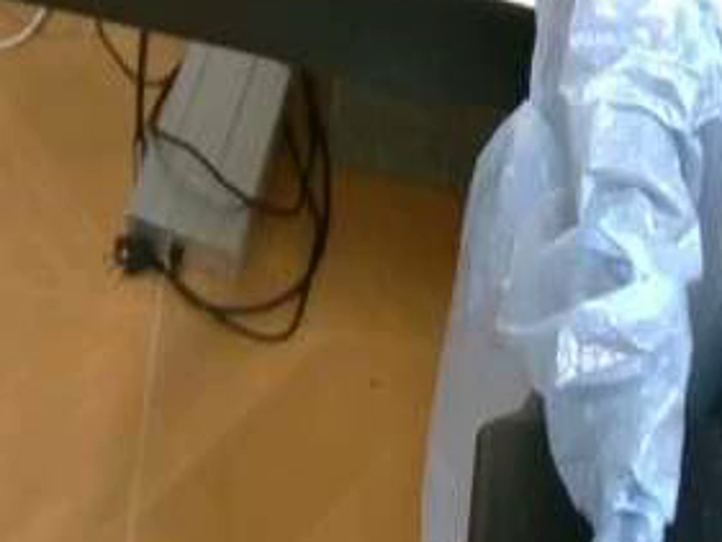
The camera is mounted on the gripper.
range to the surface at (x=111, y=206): 111.8 cm
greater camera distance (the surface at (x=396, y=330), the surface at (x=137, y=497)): The surface at (x=396, y=330)
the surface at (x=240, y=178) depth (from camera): 111.4 cm
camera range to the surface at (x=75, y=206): 110.7 cm
